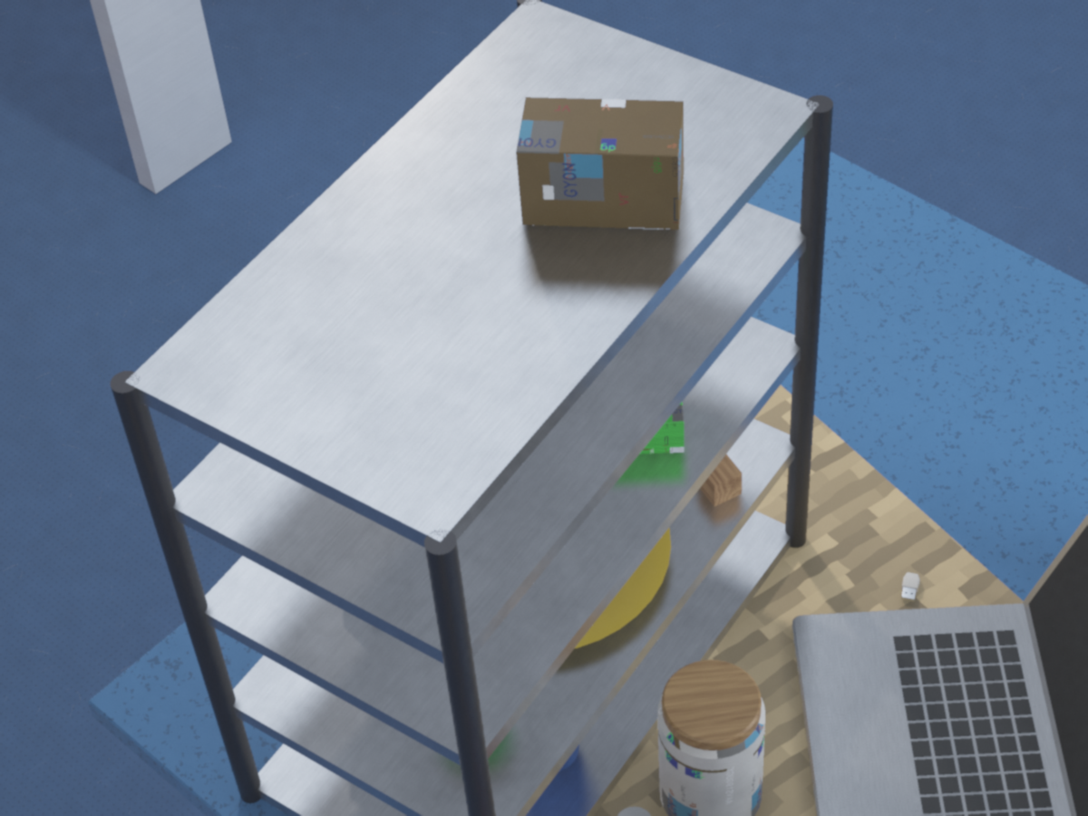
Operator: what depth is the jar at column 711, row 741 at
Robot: Around 1.67 meters
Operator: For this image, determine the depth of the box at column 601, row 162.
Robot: Around 1.46 meters
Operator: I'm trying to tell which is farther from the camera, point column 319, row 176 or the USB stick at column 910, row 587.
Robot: Point column 319, row 176
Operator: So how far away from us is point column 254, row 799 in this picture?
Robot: Around 1.83 meters
